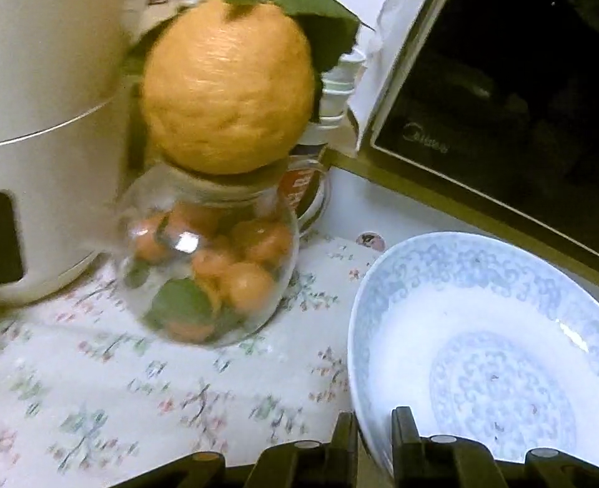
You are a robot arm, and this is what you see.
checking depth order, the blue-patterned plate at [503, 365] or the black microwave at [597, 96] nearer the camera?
The nearer one is the blue-patterned plate.
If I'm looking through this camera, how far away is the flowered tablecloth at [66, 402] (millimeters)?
Close to 259 mm.
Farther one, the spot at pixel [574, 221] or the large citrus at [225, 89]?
The farther one is the spot at pixel [574, 221].
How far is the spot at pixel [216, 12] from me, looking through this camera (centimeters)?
Its depth is about 21 cm.
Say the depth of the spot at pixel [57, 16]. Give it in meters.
Maybe 0.20 m.
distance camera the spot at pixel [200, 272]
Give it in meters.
The depth is 0.31 m.
